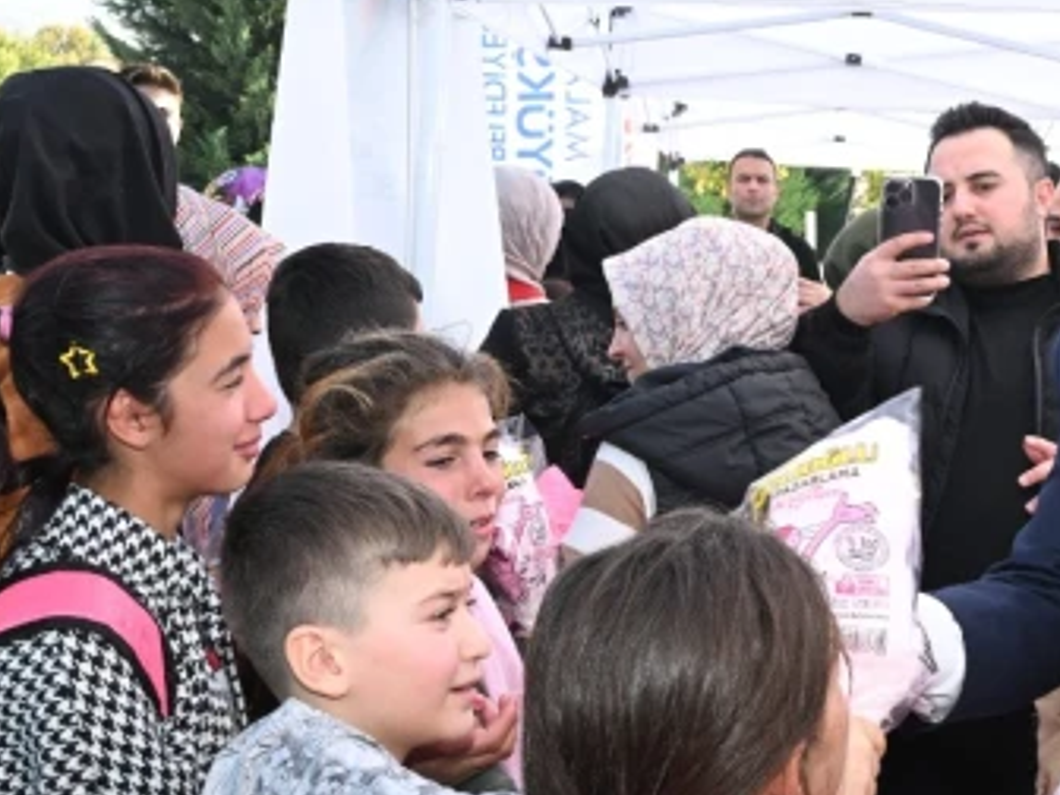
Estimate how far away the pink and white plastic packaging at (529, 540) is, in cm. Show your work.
Edge pixels: (512, 417), (523, 636)
Actual size ~ 39.0 cm
Size in the image = sqrt((523 - 512)**2 + (636 - 417)**2) = 219 px
Focal length ~ 1880 px
Depth = focal length * actual size / size in the image = 1880 * 39.0 / 219 = 334.8 cm
